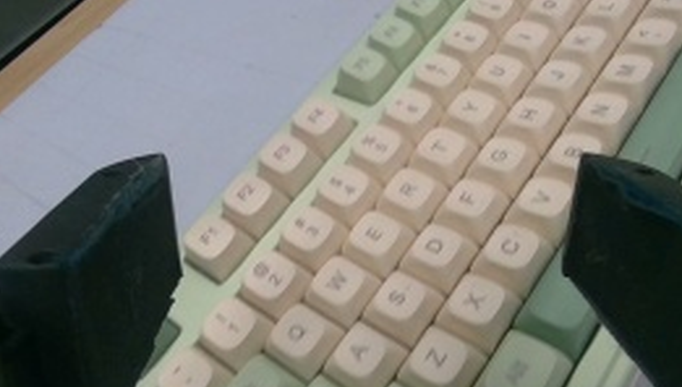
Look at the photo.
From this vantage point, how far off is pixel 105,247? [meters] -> 0.079 meters
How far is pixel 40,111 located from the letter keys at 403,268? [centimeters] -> 28.0 centimeters
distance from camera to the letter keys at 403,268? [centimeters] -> 16.5 centimeters
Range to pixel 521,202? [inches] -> 6.5 inches
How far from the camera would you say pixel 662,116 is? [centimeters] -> 17.1 centimeters
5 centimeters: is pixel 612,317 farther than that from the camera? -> yes
